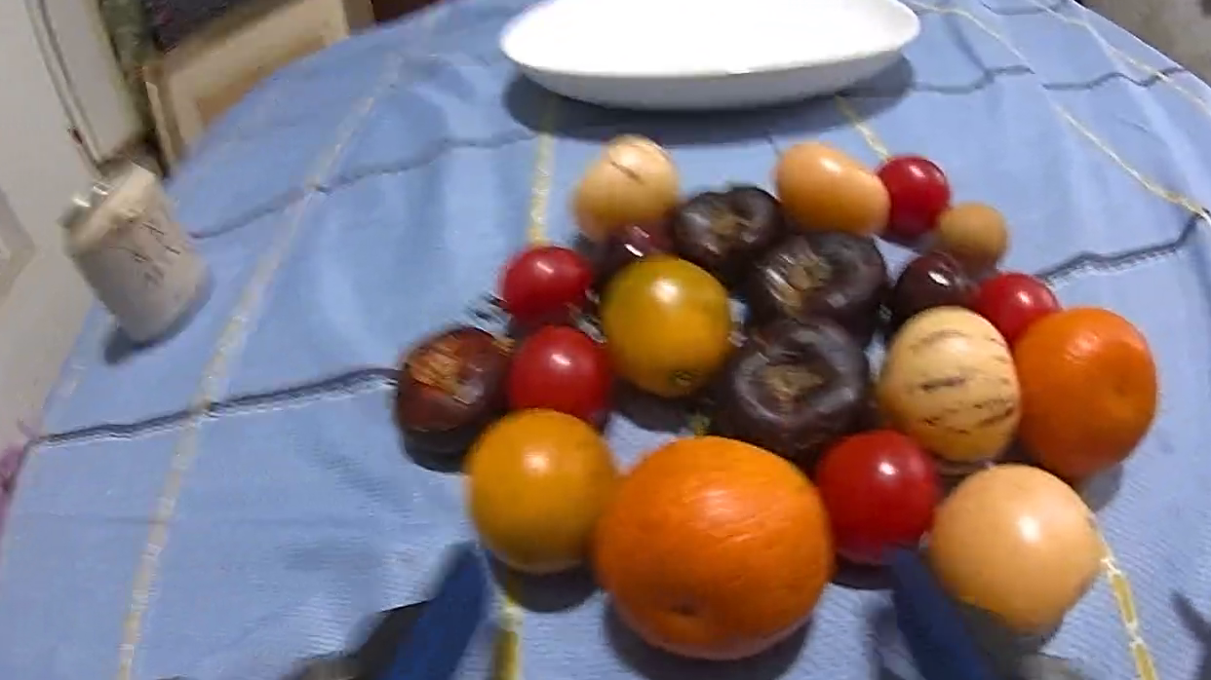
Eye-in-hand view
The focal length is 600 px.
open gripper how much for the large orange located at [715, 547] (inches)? 1.8 in.
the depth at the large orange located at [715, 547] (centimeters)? 10.2 cm.
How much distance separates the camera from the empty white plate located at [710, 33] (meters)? 0.361 m.
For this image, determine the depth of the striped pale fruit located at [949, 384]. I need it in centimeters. 13.0 cm.
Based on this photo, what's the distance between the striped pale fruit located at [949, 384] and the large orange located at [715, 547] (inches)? 2.7 in.
